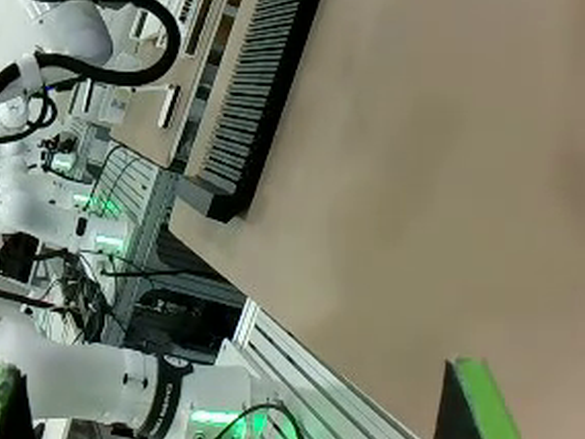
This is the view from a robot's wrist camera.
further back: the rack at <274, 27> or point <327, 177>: The rack at <274, 27>
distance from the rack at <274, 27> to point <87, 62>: 26.8 cm
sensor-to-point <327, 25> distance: 83.8 cm
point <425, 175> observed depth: 57.6 cm
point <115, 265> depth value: 209.1 cm
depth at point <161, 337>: 256.6 cm
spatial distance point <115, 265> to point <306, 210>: 144.2 cm
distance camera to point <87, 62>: 98.2 cm
